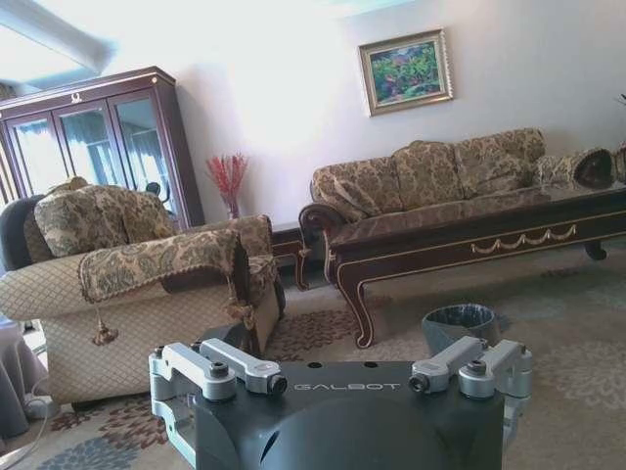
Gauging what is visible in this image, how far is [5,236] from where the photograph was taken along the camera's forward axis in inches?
59.63

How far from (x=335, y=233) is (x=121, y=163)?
2.068 meters

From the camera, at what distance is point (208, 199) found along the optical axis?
380.4 centimetres

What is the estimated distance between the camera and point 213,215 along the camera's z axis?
3787 millimetres

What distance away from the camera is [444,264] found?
1.704 meters

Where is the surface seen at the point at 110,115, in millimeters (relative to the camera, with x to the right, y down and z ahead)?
(-1779, -1089, 3325)

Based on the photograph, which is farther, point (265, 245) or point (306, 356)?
point (265, 245)

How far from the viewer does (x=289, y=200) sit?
3774mm

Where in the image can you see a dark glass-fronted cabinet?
(99,137)

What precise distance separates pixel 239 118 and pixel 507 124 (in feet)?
8.291

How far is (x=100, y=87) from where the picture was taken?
329.3 cm

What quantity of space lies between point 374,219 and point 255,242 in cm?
78.5

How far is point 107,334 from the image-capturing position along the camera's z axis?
143.3cm

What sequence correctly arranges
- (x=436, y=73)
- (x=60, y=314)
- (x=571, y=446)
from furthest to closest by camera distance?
(x=436, y=73) → (x=60, y=314) → (x=571, y=446)

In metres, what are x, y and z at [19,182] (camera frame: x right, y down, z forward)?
(-2.678, -0.524, 3.459)

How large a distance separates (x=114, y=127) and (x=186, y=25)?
3.926 ft

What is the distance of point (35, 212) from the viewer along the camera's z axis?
156.7cm

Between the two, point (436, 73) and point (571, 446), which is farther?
point (436, 73)
